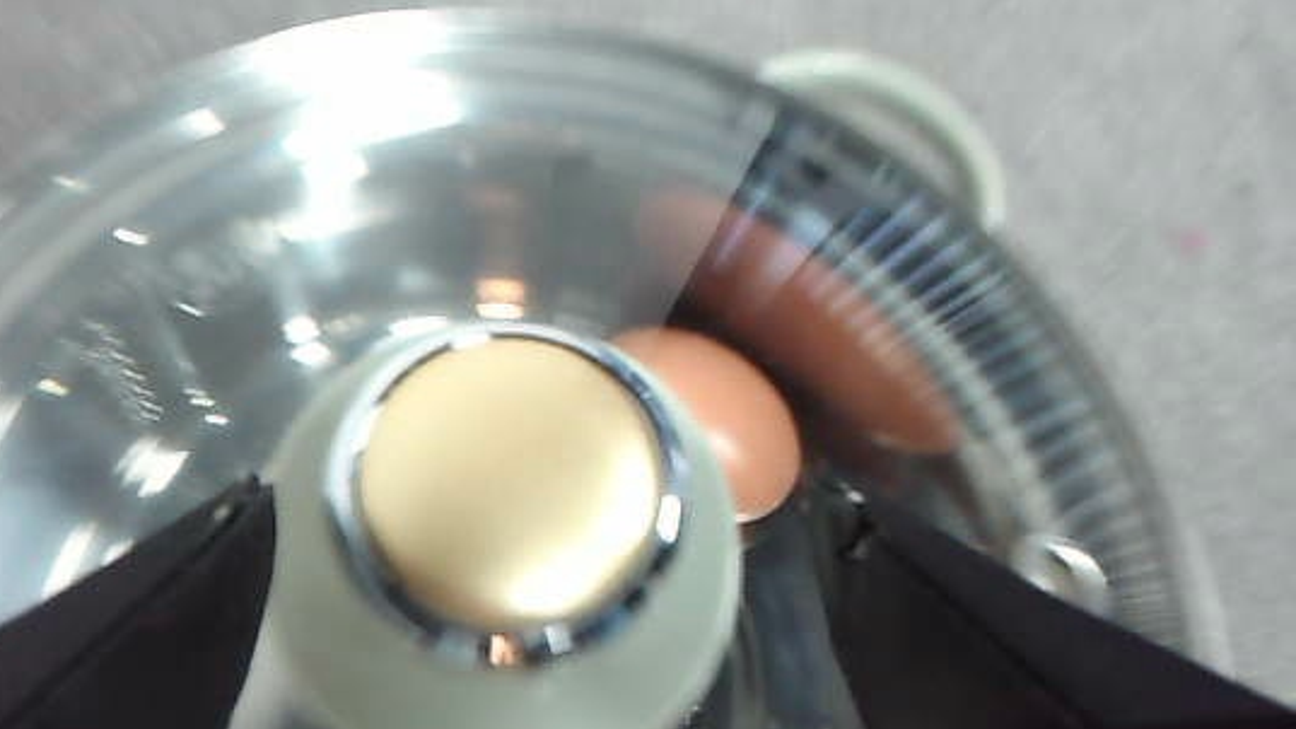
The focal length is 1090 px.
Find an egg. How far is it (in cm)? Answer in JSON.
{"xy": [730, 399], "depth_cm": 26.7}
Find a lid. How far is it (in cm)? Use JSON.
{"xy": [119, 331], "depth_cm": 23.2}
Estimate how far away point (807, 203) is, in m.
0.24
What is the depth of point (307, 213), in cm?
24.8
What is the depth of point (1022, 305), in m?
0.23
